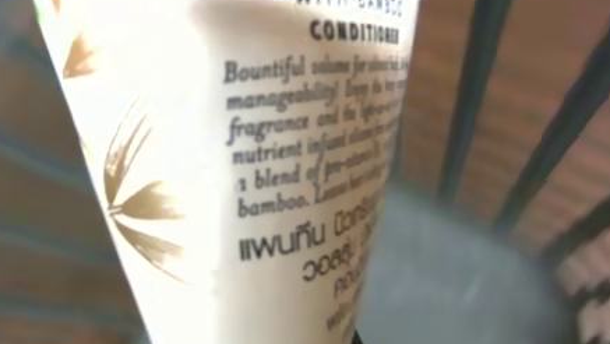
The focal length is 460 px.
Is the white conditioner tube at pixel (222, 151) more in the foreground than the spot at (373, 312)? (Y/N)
Y
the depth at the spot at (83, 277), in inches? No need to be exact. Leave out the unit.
10
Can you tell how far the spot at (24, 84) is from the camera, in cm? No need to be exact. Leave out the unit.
17
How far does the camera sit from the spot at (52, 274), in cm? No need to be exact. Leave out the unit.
23
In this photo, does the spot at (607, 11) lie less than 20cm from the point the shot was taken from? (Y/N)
Y
